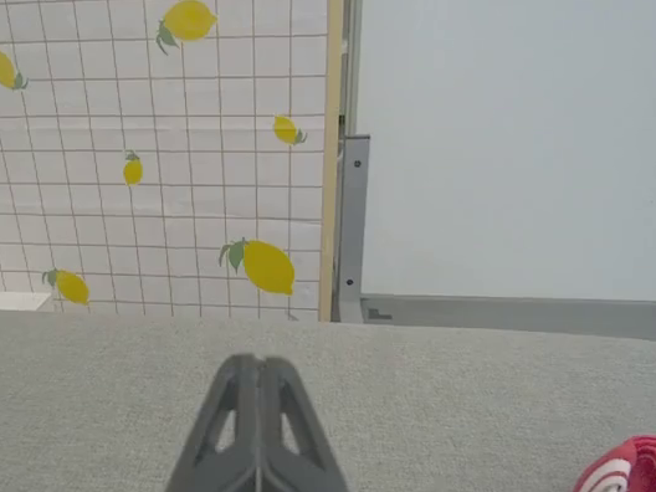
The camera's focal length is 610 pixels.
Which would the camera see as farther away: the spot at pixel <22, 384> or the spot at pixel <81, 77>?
spot at pixel <81, 77>

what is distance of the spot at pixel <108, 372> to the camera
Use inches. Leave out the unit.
14.6

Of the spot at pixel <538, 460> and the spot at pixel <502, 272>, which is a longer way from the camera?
spot at pixel <502, 272>

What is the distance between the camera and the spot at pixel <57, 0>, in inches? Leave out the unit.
32.6

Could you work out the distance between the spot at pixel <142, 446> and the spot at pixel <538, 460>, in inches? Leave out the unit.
7.9

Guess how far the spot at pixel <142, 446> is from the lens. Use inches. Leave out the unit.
11.8

